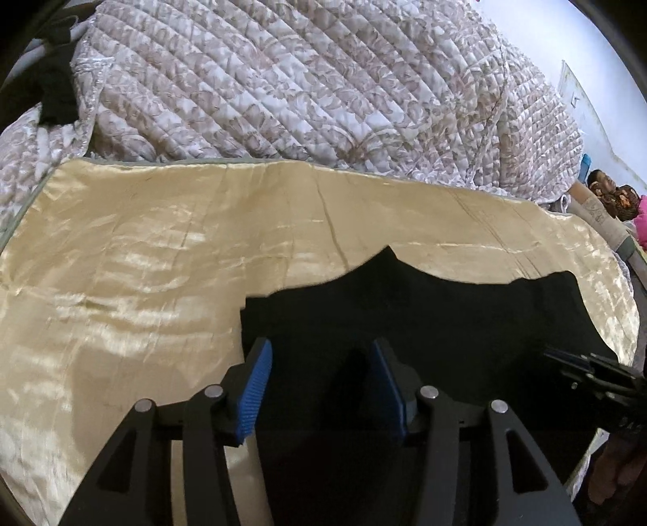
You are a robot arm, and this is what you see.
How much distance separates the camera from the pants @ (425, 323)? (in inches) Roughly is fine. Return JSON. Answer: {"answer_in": 6}
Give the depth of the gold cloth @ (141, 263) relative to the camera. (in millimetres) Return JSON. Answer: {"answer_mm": 170}
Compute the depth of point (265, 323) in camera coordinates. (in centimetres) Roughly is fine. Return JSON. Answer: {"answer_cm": 14}
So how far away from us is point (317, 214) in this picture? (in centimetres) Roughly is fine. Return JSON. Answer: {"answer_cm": 25}
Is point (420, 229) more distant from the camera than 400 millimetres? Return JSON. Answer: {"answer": false}
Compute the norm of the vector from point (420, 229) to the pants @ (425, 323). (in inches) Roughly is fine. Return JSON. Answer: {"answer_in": 6}
